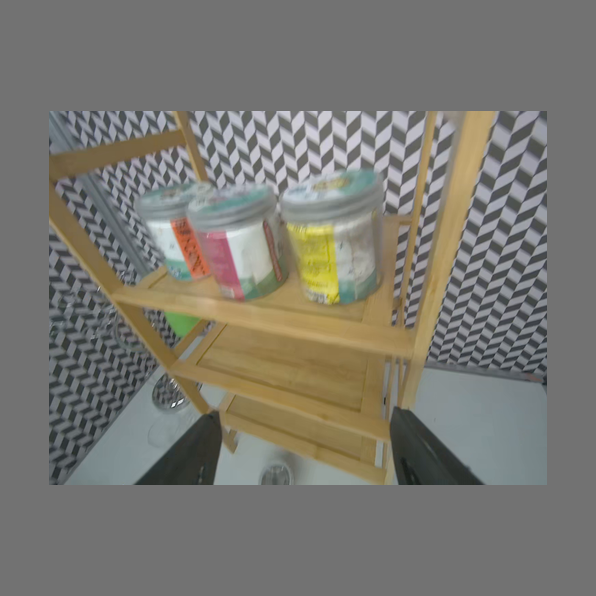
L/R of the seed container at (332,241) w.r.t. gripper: Right
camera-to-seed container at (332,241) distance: 16.9 cm
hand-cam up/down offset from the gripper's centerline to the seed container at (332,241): Up 4.1 cm
